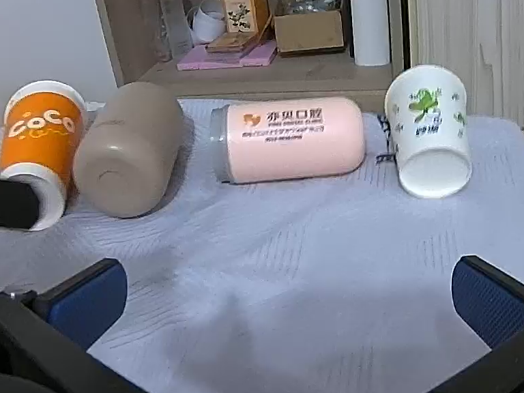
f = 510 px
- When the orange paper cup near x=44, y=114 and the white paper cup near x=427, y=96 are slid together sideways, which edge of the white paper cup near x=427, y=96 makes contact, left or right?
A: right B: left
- B
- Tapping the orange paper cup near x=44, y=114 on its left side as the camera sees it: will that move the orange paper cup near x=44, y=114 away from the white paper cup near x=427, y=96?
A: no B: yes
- A
